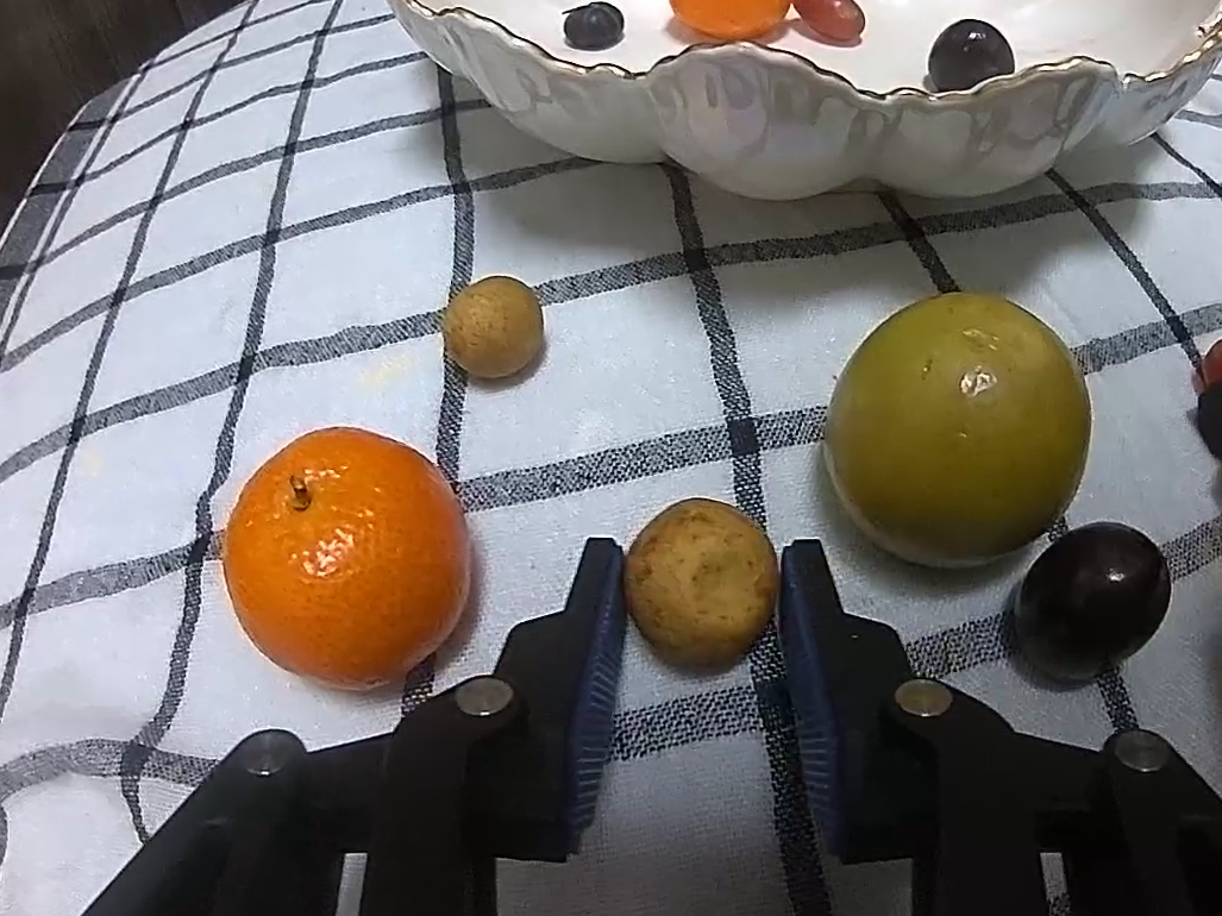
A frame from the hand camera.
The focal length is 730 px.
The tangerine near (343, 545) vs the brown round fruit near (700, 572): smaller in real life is the brown round fruit.
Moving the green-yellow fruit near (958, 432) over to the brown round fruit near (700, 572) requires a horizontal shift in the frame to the left.
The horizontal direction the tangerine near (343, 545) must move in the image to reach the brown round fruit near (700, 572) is right.
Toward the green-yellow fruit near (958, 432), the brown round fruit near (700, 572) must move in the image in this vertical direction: up.
